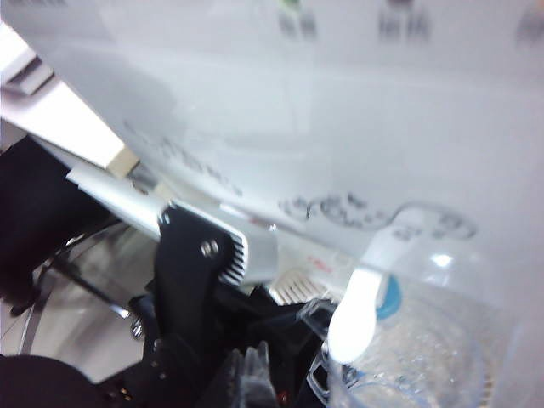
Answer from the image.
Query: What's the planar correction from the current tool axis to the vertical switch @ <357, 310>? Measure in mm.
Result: right 44; down 51
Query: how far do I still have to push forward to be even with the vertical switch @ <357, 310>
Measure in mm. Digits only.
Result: 62
